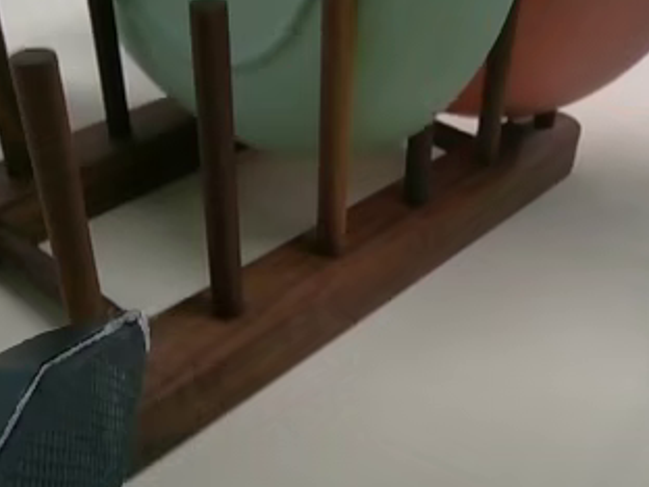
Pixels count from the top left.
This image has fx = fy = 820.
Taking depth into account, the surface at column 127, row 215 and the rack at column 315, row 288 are 8.5 cm apart.
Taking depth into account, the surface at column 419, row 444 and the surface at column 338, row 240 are 6.0 cm apart.
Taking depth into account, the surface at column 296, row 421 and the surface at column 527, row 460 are 5.4 cm apart.
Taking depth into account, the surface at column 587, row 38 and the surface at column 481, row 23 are 6.5 cm apart.
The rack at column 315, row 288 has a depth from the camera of 21.2 cm.
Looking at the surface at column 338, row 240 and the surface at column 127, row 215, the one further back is the surface at column 127, row 215.
